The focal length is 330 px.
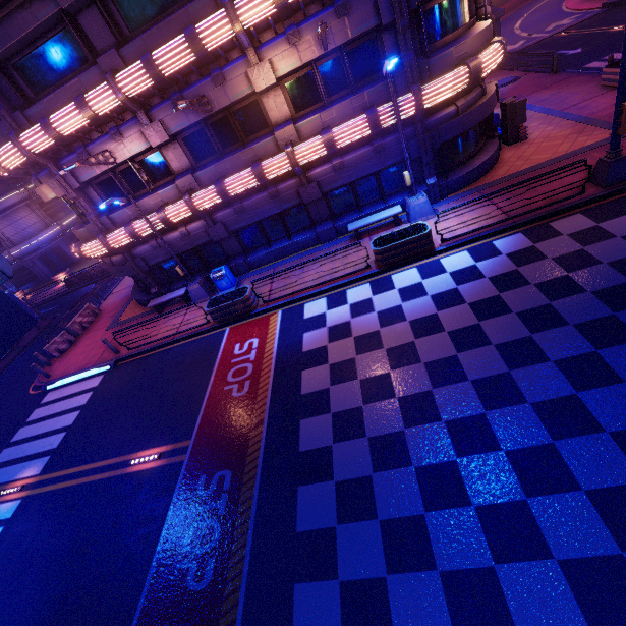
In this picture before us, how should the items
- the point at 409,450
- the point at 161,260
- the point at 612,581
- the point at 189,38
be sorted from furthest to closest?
1. the point at 161,260
2. the point at 189,38
3. the point at 409,450
4. the point at 612,581

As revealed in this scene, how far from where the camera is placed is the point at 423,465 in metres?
7.02

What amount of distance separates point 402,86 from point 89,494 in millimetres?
17992

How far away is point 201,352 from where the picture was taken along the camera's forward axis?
1384 cm

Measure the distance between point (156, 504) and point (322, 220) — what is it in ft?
43.6

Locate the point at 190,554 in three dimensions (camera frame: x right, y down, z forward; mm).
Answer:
(-2851, 5626, 7532)

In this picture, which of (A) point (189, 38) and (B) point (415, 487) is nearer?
(B) point (415, 487)

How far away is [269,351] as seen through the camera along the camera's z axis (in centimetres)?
1206

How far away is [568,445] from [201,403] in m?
10.2

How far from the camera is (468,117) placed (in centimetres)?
1358

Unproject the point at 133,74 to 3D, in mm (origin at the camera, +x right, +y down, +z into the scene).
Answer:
(-6462, -8588, 11690)

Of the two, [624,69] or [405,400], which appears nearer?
[405,400]

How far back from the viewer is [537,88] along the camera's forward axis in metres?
21.3

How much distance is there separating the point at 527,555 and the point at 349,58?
1576 cm

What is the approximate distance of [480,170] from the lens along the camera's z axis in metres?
15.0

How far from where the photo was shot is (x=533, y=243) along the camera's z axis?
35.6 feet

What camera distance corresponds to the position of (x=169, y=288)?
60.8ft

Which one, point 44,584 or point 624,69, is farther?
point 624,69

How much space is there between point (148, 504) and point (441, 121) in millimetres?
17099

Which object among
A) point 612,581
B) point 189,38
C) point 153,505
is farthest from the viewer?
point 189,38

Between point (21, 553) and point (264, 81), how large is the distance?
17545 millimetres

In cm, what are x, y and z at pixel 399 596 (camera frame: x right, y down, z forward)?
(148, 488, 559)

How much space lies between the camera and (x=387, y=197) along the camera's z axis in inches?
620
